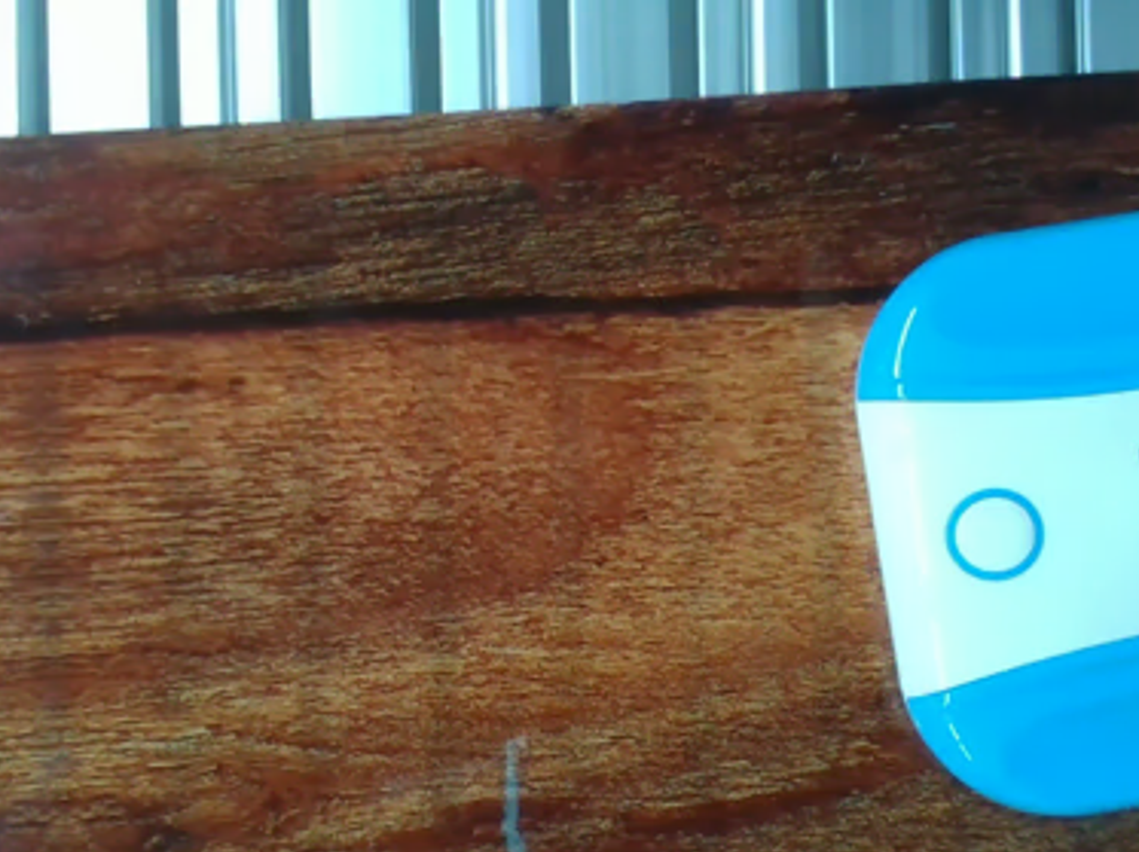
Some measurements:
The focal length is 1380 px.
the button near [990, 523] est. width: 2.7 centimetres
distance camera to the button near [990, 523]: 39.8 centimetres
